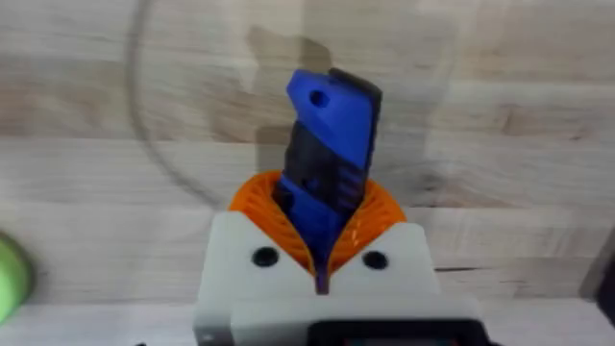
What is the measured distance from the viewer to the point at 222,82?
0.20m

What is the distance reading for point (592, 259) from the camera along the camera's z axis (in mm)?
292

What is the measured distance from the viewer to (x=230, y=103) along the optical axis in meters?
0.21

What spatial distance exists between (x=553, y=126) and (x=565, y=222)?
88 millimetres

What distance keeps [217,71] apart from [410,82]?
0.372 ft

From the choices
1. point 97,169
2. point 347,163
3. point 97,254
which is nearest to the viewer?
point 347,163

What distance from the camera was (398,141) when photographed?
0.751ft

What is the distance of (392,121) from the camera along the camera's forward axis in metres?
0.22

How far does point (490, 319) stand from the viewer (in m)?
0.31

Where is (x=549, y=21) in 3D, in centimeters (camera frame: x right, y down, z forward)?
(13.7, -8.4, 20.2)

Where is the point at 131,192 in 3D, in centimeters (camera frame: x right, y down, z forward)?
(-11.7, 1.6, 22.9)

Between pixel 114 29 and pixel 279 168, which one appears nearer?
pixel 114 29

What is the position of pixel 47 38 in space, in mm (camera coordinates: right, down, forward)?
(-138, -67, 183)

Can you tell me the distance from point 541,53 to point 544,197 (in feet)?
0.36

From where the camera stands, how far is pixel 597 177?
25.6cm

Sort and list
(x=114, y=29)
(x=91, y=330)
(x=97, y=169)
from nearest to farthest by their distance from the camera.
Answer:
(x=114, y=29)
(x=97, y=169)
(x=91, y=330)

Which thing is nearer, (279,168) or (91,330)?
(279,168)

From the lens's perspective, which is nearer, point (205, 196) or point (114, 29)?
point (114, 29)

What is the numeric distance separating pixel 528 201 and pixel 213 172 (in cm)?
22.7

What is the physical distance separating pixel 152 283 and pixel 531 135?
28.9 centimetres

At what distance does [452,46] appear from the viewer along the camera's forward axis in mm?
204

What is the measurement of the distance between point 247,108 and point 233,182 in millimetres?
52

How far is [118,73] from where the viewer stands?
0.639 ft
